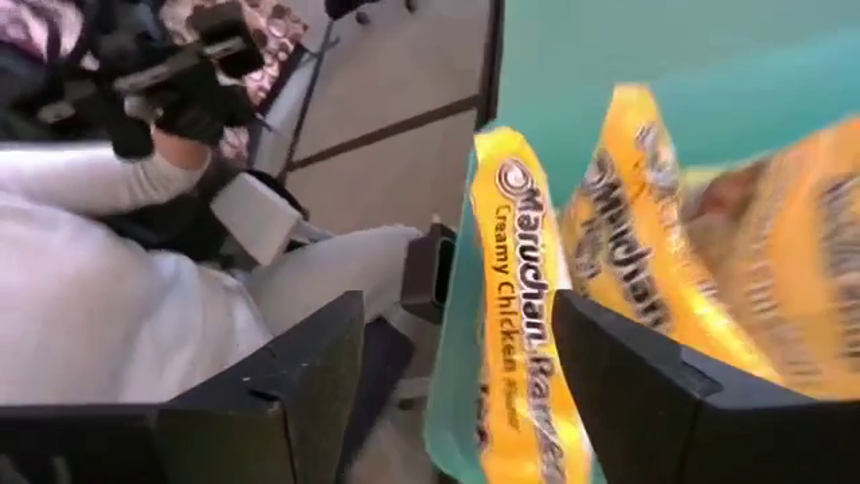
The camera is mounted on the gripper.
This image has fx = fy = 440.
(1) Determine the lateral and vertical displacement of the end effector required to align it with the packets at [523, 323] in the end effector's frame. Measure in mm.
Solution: It needs 18 mm right and 14 mm down.
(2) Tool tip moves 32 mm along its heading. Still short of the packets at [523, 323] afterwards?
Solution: No
